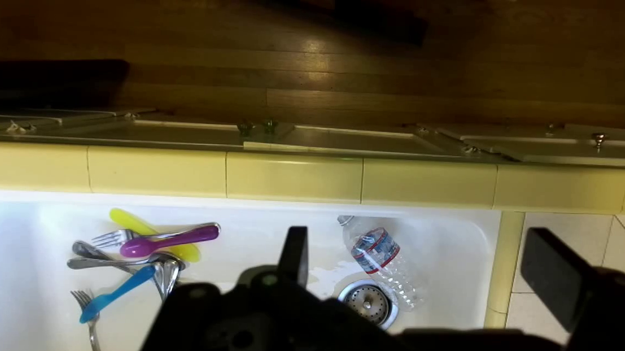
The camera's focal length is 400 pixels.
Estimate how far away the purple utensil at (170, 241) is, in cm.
65.0
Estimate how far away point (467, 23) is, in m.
1.275
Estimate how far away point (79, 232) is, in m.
0.660
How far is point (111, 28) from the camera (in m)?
1.290
